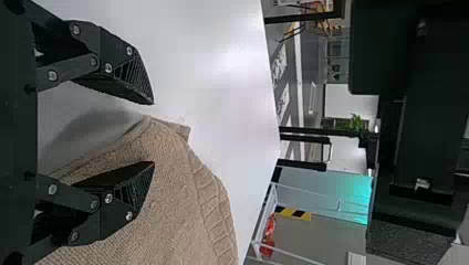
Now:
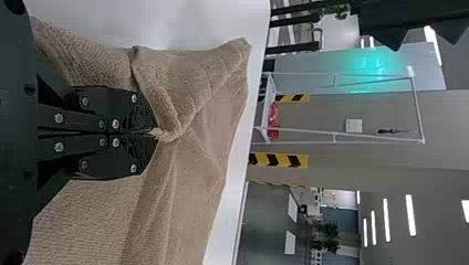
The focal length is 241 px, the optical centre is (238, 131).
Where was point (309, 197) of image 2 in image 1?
out of view
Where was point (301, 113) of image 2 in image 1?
[300, 232]
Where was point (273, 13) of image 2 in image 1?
[285, 130]
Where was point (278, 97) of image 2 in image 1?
[278, 209]
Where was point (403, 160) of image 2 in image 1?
out of view
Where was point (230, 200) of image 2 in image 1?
out of view
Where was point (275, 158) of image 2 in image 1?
out of view
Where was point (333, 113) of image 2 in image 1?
[335, 241]
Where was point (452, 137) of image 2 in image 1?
out of view
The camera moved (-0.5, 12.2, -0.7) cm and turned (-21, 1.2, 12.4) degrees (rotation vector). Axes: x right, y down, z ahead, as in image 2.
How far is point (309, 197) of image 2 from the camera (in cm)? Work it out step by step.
Match in image 1: out of view, so can't triangulate
Estimated depth ≈ 827.0 cm
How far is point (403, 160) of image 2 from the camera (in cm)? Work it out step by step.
Match in image 1: out of view, so can't triangulate
Estimated depth ≈ 176.8 cm
